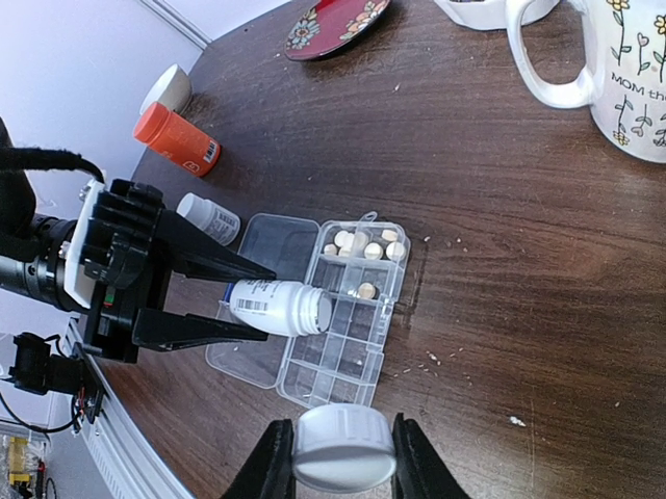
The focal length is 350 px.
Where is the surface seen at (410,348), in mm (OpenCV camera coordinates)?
(43, 61, 202)

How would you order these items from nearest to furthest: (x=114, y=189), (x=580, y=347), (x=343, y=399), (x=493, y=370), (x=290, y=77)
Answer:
(x=114, y=189)
(x=580, y=347)
(x=493, y=370)
(x=343, y=399)
(x=290, y=77)

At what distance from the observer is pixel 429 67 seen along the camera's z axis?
10.94 inches

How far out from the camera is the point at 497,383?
0.546ft

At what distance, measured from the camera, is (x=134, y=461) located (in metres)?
0.315

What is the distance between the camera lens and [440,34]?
28.6 centimetres

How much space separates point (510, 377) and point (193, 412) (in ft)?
0.897

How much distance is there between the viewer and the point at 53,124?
1.735ft

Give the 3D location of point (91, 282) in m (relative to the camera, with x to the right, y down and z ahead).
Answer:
(-0.128, 0.019, 0.151)

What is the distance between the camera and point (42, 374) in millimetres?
374

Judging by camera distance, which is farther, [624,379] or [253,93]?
[253,93]

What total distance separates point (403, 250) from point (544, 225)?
90 mm

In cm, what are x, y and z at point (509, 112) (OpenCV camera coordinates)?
(12.2, -9.5, 21.9)

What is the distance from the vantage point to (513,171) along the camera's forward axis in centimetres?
20.4

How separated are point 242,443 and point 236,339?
0.117 m

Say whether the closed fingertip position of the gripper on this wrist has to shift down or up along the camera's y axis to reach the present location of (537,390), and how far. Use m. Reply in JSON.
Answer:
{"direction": "down", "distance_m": 0.020}

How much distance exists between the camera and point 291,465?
0.256ft

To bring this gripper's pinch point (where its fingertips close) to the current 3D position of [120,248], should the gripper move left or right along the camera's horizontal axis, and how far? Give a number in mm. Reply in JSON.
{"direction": "left", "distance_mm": 75}

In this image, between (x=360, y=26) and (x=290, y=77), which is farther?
(x=290, y=77)

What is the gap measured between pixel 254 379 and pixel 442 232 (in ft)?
0.589

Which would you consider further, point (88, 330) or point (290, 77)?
point (290, 77)

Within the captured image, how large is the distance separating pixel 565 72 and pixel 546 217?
0.401ft

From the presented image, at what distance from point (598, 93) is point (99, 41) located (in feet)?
2.857

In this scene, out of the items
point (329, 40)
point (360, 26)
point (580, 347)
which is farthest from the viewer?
point (329, 40)

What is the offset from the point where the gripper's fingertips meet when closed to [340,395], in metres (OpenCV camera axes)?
(0.000, 0.041, 0.121)

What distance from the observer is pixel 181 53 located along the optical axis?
2.372 feet

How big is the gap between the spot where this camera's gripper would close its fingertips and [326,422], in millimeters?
16
